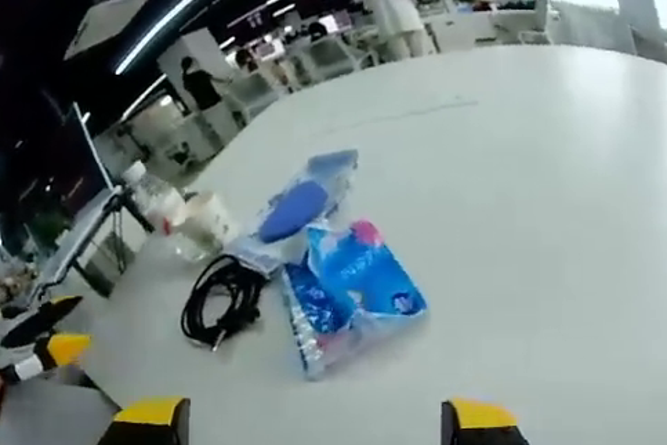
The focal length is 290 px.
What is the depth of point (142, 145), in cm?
412.4
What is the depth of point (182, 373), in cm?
28.2
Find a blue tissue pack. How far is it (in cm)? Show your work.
Location: (330, 286)
Opposite edges: (290, 315), (393, 256)
Apparent size = √((393 - 290)² + (315 - 256)²) = 119 px
Real size ≈ 10.8 cm
Distance = focal length × real size / apparent size = 290 × 10.8 / 119 = 26.3 cm
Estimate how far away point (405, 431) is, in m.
0.16
